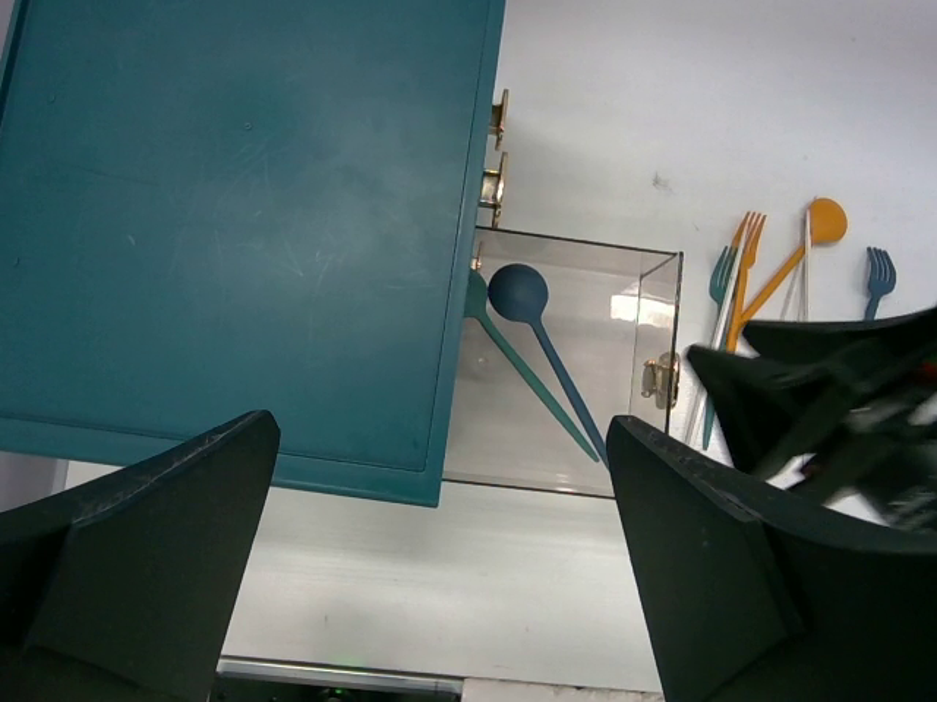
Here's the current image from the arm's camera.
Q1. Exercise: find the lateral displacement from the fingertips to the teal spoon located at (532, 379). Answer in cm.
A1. Right by 5.3 centimetres.

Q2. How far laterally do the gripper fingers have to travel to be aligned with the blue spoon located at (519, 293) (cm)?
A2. Right by 4.3 centimetres.

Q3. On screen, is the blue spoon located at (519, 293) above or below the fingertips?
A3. Above.

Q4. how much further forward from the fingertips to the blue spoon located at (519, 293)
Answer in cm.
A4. 20.7 centimetres.

